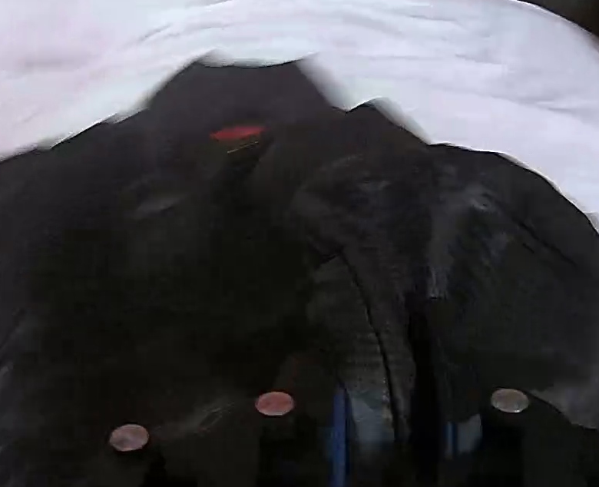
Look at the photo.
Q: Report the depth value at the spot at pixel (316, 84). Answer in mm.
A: 375mm
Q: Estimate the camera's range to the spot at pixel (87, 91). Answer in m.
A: 0.38m
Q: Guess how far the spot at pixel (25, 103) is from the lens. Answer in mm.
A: 364mm
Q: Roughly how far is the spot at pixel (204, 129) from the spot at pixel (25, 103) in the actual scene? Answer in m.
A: 0.19m
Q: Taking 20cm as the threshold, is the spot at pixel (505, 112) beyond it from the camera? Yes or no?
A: Yes
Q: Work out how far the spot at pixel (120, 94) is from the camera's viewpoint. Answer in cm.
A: 38cm
